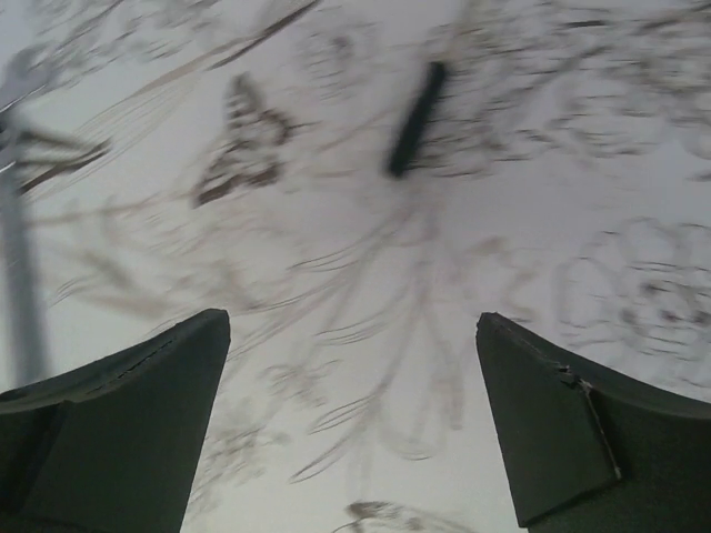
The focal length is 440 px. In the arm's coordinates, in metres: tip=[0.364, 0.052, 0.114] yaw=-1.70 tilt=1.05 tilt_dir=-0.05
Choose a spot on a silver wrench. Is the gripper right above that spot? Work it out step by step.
Silver wrench: pixel (26, 78)
Where the gripper would land: (374, 330)
Offset right in the image ≈ -0.244 m
Offset up in the image ≈ 0.176 m
Image right, in the arm's axes = (cos(yaw), sin(yaw)) = (cos(-1.70), sin(-1.70)) = (-0.129, -0.992)
Image up, in the arm's axes = (-sin(yaw), cos(yaw)) = (0.992, -0.129)
Move = offset right × image right + offset up × image up = -0.244 × (-0.129, -0.992) + 0.176 × (0.992, -0.129) = (0.206, 0.219) m
Goal = tip + move = (0.364, 0.052) + (0.206, 0.219) = (0.570, 0.271) m
Length of the move = √(0.206² + 0.219²) = 0.301 m
Lined up (within 0.02 m)? 0.301 ≥ 0.02, so no
